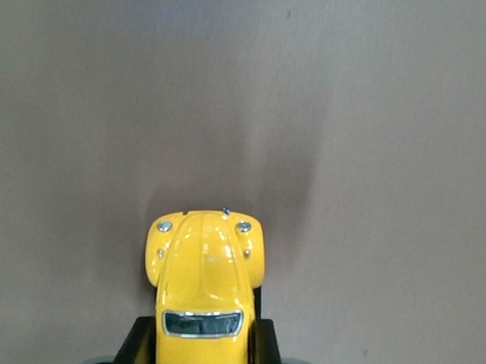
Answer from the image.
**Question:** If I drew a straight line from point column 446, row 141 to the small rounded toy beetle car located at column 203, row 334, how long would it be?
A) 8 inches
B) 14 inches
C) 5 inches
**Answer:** C

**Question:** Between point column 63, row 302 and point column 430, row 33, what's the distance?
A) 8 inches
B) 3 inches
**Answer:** A

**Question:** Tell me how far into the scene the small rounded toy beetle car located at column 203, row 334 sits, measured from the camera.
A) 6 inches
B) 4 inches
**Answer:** A

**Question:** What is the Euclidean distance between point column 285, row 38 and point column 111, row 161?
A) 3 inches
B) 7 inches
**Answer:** A

